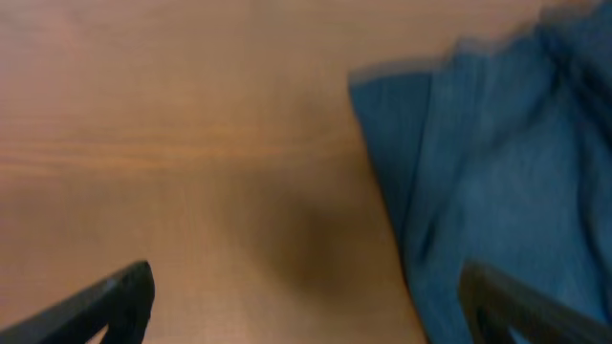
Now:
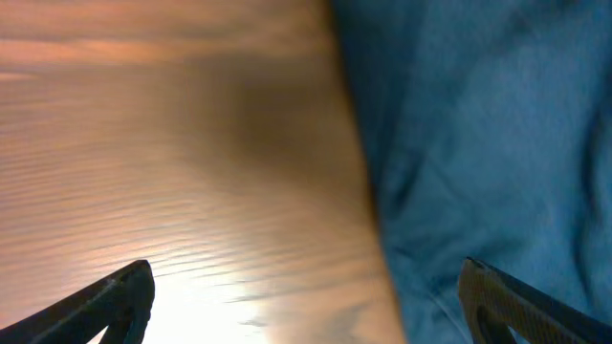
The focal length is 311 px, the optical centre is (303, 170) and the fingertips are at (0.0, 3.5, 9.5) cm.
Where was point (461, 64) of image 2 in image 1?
[462, 158]
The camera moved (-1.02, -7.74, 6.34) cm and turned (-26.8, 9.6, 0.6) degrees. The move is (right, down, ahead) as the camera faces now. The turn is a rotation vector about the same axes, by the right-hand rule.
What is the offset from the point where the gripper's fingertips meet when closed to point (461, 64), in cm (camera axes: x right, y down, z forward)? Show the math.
Match in image 1: (462, 158)
Lens distortion: small
Corrected for the turn = (462, 158) rotated by (26.8, -9.6, -0.6) degrees = (416, 3)
Disparity in y = 3 - 64 = -61 px
Pixels from centre = 3 - 170 = -167 px
Depth = (focal length * move down - pixels from centre * move ahead) / disparity = (311 * (-7.74) - (-167) * 6.34) / (-61) = (-2407.14 - (-1058.78)) / (-61) = -1348.36 / (-61) = 22.1 cm
Right of the camera = (x - centre x) * depth / focal length = (461 - 303) * 22.1 / 311 = 11.2 cm
Down from the camera = (y - centre y) * depth / focal length = (64 - 170) * 22.1 / 311 = -7.5 cm
Offset = (right, down, depth) - fingertips = (11.2, -7.5, 22.1) - (0.0, 3.5, 9.5) = (11.2, -11.0, 12.6) cm
Would closing now pinch that exact spot? no
